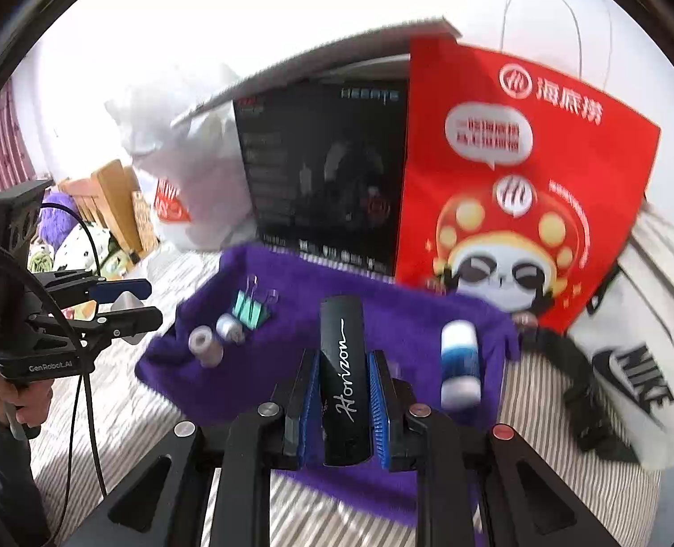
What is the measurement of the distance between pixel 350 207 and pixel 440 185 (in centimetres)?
11.0

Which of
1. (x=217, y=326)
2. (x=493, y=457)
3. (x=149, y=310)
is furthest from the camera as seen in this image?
(x=217, y=326)

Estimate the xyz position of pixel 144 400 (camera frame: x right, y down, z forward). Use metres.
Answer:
(-0.219, 0.140, 0.228)

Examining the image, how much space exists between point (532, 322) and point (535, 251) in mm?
95

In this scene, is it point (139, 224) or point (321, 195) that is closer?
point (321, 195)

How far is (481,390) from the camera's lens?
0.664ft

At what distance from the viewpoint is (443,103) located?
0.173 metres

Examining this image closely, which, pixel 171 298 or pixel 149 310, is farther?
pixel 171 298

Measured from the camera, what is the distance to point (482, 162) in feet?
0.625

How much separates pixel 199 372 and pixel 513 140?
1.200ft

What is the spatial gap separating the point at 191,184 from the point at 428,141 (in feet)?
0.915

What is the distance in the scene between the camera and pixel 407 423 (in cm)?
7.0

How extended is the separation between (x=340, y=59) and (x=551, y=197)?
0.208 meters

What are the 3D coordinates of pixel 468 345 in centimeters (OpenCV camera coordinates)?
(11.9, 6.5, 22.1)

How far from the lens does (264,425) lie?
0.066 meters

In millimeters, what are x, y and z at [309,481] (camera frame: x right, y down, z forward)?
(-21, 146, 151)

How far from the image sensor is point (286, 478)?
178 millimetres

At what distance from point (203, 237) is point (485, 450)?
0.417 m

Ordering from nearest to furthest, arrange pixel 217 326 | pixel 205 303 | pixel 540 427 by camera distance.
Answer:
pixel 540 427 → pixel 217 326 → pixel 205 303

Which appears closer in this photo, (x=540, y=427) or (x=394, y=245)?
(x=540, y=427)

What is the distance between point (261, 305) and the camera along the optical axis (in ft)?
0.955

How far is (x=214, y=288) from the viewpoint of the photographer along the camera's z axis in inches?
12.21

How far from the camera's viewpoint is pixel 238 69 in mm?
334
